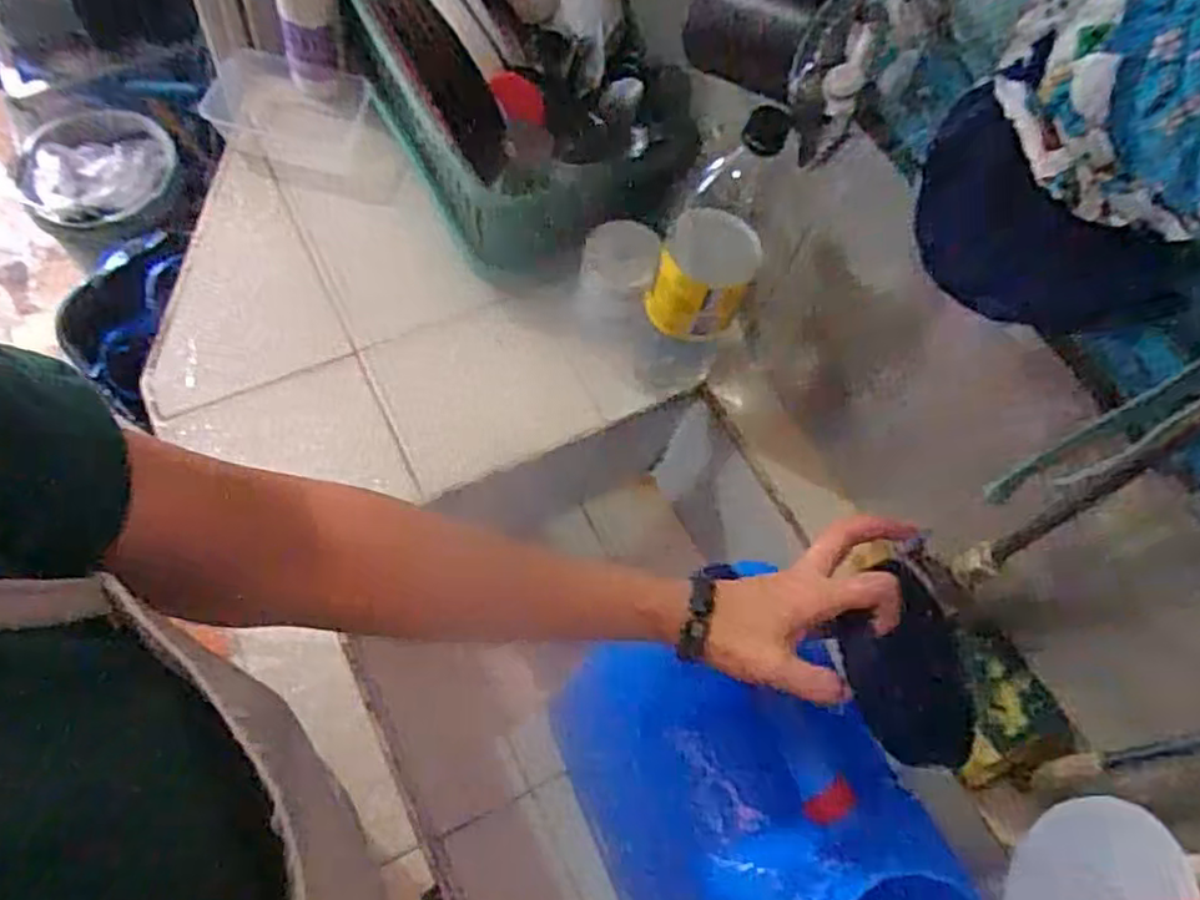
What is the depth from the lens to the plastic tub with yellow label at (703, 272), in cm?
73.1
